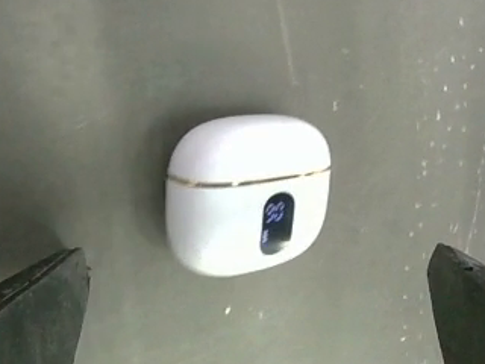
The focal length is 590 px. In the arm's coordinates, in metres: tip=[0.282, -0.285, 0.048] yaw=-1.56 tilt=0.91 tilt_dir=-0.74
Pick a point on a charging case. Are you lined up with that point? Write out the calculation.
Charging case: pixel (247, 194)
Spot straight below the gripper: (224, 250)
Gap right in the image ≈ 0.006 m
Gap up in the image ≈ 0.015 m
Image right, in the arm's axes = (cos(yaw), sin(yaw)) = (cos(-1.56), sin(-1.56)) = (0.011, -1.000)
Image up, in the arm's axes = (-sin(yaw), cos(yaw)) = (1.000, 0.011)
Move = gap right × image right + gap up × image up = 0.006 × (0.011, -1.000) + 0.015 × (1.000, 0.011) = (0.015, -0.006) m
New position = tip + move = (0.282, -0.285) + (0.015, -0.006) = (0.297, -0.291) m
Distance to move = √(0.015² + (-0.006)²) = 0.016 m
Lined up (within 0.02 m)? 0.016 < 0.02, so yes
